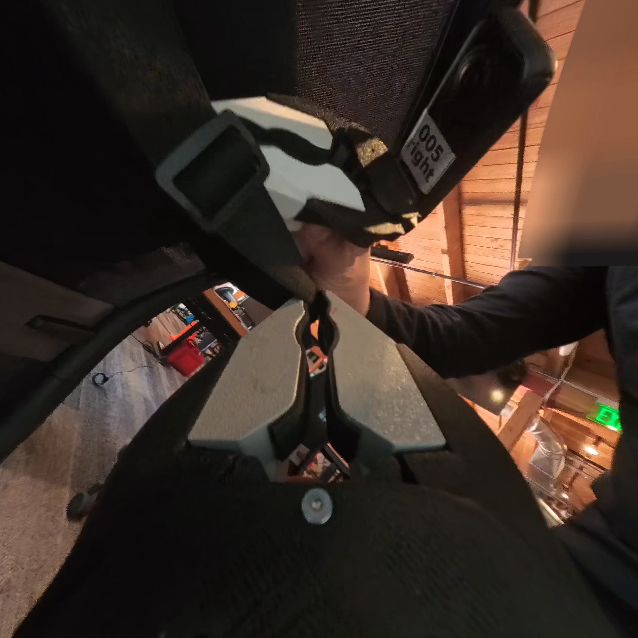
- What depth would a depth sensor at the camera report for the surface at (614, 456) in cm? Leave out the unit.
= 29.0
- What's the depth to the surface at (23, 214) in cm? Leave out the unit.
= 19.0
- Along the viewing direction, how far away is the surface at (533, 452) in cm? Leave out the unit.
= 377.2
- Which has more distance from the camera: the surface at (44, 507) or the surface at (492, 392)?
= surface at (492, 392)
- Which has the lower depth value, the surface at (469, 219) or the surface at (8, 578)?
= surface at (8, 578)
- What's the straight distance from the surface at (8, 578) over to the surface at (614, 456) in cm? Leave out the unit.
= 114.0
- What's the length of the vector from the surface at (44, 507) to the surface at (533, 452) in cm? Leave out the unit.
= 503.1
